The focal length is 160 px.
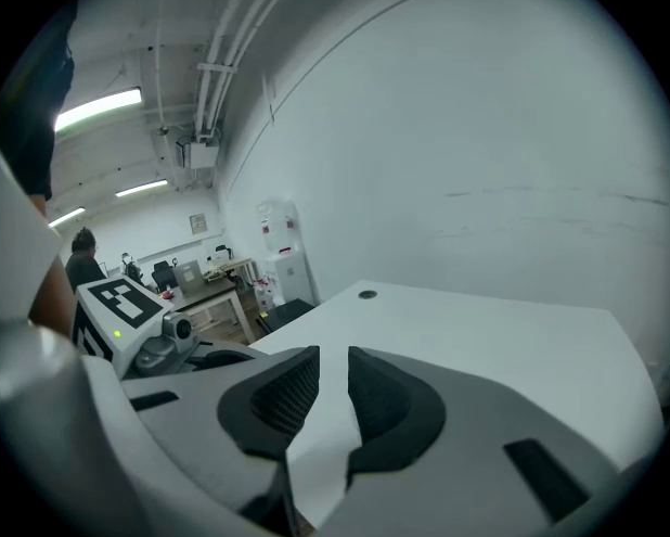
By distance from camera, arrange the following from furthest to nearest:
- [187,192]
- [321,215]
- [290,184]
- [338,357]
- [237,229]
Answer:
[187,192], [237,229], [290,184], [321,215], [338,357]

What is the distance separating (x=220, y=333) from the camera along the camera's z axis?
6.364ft

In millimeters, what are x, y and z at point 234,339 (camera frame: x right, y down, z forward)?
(-1270, 900, 1802)

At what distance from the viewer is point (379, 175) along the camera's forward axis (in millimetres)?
705

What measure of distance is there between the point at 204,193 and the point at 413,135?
18.125ft

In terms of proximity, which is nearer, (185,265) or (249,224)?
(185,265)

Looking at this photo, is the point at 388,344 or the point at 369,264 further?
the point at 369,264

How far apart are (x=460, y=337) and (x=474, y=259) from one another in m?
0.405

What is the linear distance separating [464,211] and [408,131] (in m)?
0.400

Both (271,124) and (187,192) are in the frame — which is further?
(187,192)

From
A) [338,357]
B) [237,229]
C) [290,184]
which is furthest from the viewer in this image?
[237,229]

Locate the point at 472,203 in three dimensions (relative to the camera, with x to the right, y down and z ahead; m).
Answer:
(0.507, -0.239, 0.479)

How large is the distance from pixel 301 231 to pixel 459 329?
1.237 m

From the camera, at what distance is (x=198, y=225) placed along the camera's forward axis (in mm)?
3827

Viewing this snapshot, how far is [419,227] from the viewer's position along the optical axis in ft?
2.186

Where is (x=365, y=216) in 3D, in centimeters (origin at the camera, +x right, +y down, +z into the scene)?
(16.6, -27.9, 84.8)

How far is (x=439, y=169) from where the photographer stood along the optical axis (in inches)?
20.41

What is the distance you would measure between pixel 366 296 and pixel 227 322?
2506 millimetres

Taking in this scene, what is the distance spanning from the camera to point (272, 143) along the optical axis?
1239 millimetres

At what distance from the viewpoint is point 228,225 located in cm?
353.0

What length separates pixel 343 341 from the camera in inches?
15.13

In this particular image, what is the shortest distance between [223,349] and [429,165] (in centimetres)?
80.3

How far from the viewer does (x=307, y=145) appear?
96.1 cm
